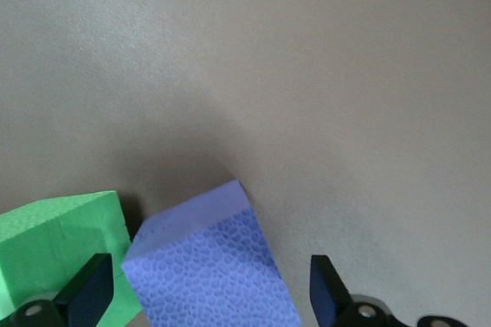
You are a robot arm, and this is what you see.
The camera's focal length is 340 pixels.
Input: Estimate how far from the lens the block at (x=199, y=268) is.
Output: 14.1 centimeters
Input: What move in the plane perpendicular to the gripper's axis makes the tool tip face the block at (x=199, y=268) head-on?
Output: 0.3 centimeters left and 1.3 centimeters up
